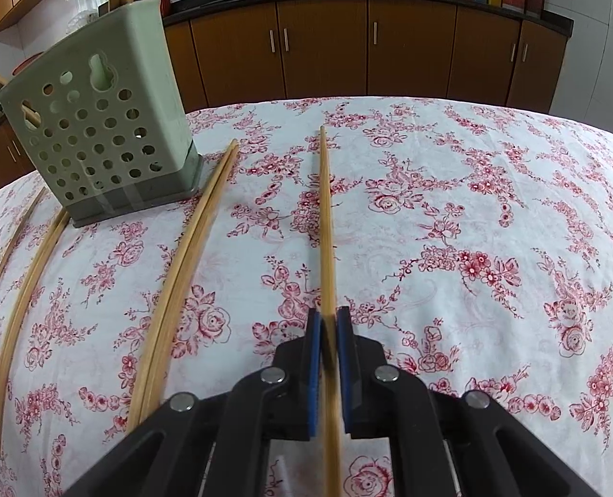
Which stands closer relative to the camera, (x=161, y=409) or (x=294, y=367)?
(x=161, y=409)

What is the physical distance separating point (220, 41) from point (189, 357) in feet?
4.336

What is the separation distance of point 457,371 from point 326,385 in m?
0.057

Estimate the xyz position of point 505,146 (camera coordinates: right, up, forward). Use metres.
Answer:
(0.189, 0.099, 0.222)

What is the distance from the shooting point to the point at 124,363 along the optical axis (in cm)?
12.3

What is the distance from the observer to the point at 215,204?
0.189 meters

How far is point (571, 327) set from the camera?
0.348ft

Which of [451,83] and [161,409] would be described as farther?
[451,83]

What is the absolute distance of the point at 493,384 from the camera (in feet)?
0.328

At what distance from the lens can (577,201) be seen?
16.8 cm

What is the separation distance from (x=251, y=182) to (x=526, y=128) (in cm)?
31.0

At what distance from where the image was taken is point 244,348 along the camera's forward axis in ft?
0.414

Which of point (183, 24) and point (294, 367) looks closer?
point (294, 367)

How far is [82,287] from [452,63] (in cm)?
152.8

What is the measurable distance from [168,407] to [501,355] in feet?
0.440

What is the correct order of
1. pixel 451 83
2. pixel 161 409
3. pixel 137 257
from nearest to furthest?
pixel 161 409, pixel 137 257, pixel 451 83

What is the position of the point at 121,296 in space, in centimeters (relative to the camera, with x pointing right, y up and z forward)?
(-11.1, -2.9, 14.9)

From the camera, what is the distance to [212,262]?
0.160 meters

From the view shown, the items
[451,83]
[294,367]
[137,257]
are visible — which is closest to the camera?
[294,367]

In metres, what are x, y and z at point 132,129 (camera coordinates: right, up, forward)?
(-0.112, 0.075, 0.152)

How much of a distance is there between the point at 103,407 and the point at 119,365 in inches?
1.00

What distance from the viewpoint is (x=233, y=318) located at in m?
0.137

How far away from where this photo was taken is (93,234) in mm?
190
